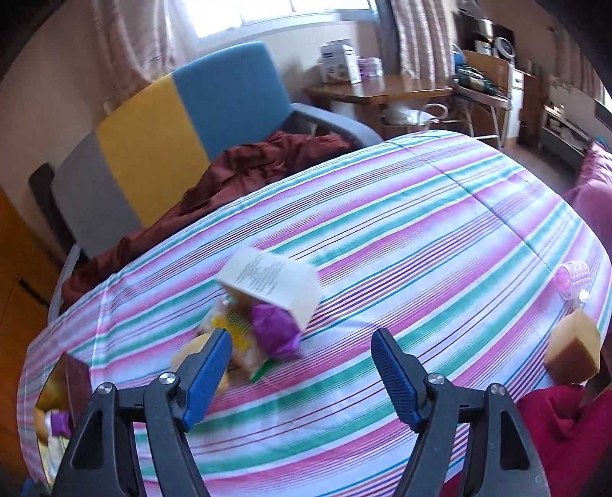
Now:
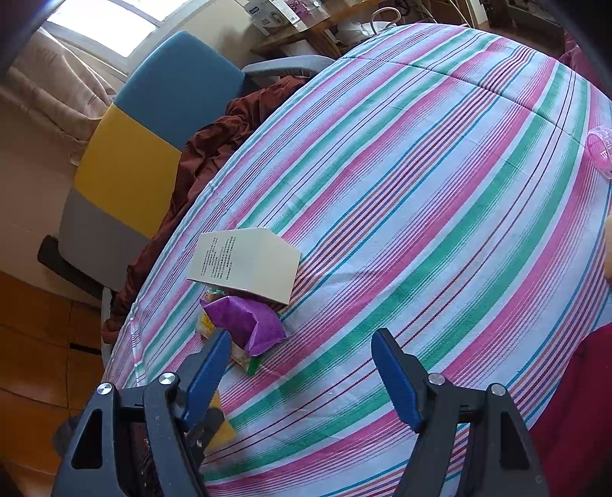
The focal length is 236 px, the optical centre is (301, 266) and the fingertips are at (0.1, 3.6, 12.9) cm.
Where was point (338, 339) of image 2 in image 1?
[342, 368]
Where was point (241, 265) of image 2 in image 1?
[284, 288]
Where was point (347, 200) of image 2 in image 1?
[371, 267]
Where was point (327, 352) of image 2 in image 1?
[330, 377]
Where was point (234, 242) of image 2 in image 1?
[282, 266]
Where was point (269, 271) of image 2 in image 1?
[301, 300]
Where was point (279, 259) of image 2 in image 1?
[310, 294]
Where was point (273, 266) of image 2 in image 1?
[305, 298]
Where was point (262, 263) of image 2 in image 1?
[300, 292]
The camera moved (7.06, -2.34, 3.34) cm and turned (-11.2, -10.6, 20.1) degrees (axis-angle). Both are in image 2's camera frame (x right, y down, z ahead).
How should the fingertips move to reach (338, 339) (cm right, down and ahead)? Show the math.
Same point in image 1: (342, 368)
Lens distortion: too large to triangulate
Depth ≈ 16.6 cm
Right of the camera ≈ 2.7 cm
Down from the camera ≈ 5.3 cm
Offset = (right, down, depth) - fingertips = (2.7, 5.3, 16.6) - (0.1, 3.6, 12.9) = (2.6, 1.7, 3.7) cm
Would the fingertips close on that exact spot? no
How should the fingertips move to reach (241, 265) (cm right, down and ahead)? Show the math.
Same point in image 1: (284, 288)
Lens distortion: small
With the camera's turn undone = (284, 288) rotated by (11.2, 10.6, -20.1) degrees = (328, 239)
Parallax in x = 328 - 241 = 87 px
Pixels from centre = 328 - 301 = 27 px
Depth = (focal length × move right - pixels from centre × move ahead) / parallax = (236 × 7.06 - 27 × 3.34) / 87 = (1666.16 - 90.18) / 87 = 1575.98 / 87 = 18.1 cm
Right of the camera = (x - centre x) × depth / focal length = (241 - 301) × 18.1 / 236 = -4.6 cm
Down from the camera = (y - centre y) × depth / focal length = (265 - 266) × 18.1 / 236 = -0.1 cm
Offset = (right, down, depth) - fingertips = (-4.6, -0.1, 18.1) - (0.1, 3.6, 12.9) = (-4.7, -3.7, 5.2) cm
Would the fingertips close on that exact spot? no
